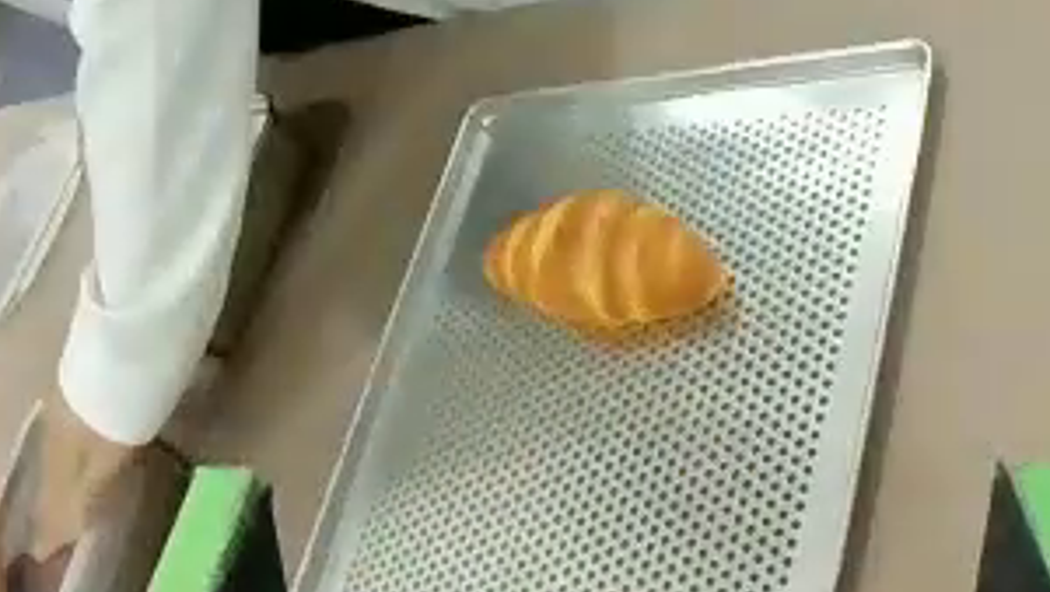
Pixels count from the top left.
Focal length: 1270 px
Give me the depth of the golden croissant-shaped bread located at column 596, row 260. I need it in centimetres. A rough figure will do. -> About 60 centimetres.
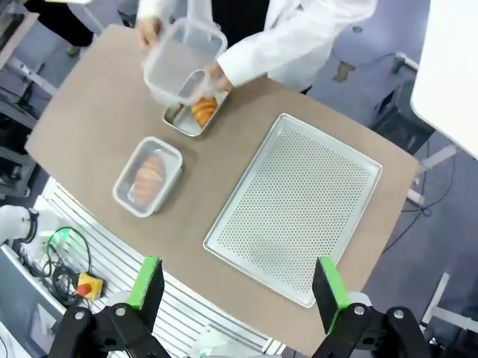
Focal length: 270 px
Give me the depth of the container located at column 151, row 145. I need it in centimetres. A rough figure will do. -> About 69 centimetres.
